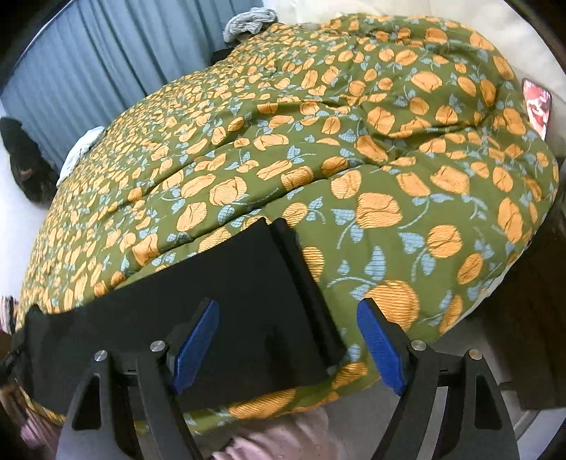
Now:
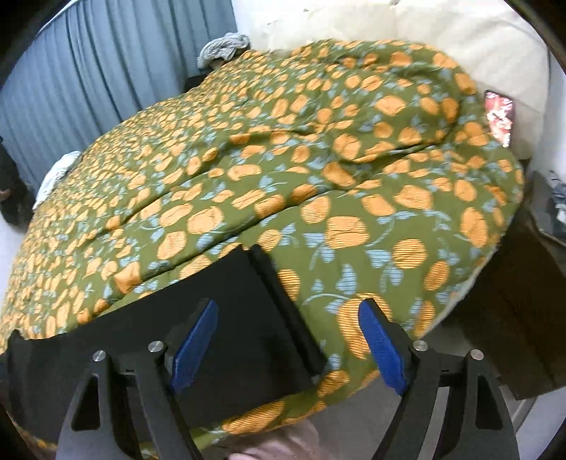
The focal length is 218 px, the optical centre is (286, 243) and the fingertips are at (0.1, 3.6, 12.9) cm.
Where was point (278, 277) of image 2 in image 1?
[302, 254]
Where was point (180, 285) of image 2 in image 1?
[197, 259]
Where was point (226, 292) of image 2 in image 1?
[243, 271]
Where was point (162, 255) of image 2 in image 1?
[181, 226]
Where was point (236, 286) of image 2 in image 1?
[256, 262]
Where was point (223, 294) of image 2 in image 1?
[240, 274]
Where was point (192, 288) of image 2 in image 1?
[209, 264]
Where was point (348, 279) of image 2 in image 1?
[377, 262]
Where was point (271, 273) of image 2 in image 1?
[295, 250]
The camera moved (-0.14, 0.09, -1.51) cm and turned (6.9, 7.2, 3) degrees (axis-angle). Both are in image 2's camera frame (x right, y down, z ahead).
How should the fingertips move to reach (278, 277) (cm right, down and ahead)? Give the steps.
Same point in image 1: (302, 254)
Lens distortion: small
With the camera's turn undone = (302, 254) rotated by (-6.9, -7.2, -3) degrees = (276, 280)
Shift in y = 280 - 277 = 3 px, too small to triangulate
Depth ≈ 17.8 cm
Right of the camera = (x - centre x) · depth / focal length = (278 - 286) · 17.8 / 218 = -0.7 cm
Down from the camera = (y - centre y) · depth / focal length = (277 - 243) · 17.8 / 218 = 2.8 cm
Offset = (right, down, depth) - fingertips = (-0.7, 2.8, 17.8) - (0.1, 3.6, 12.9) = (-0.8, -0.8, 4.9) cm
Would the fingertips close on that exact spot? no
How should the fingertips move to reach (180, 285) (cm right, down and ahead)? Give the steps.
Same point in image 1: (197, 259)
Lens distortion: too large to triangulate
Depth ≈ 18.2 cm
Right of the camera ≈ -9.9 cm
Down from the camera ≈ 3.9 cm
Offset = (right, down, depth) - fingertips = (-9.9, 3.9, 18.2) - (0.1, 3.6, 12.9) = (-10.0, 0.3, 5.3) cm
Would the fingertips close on that exact spot? no
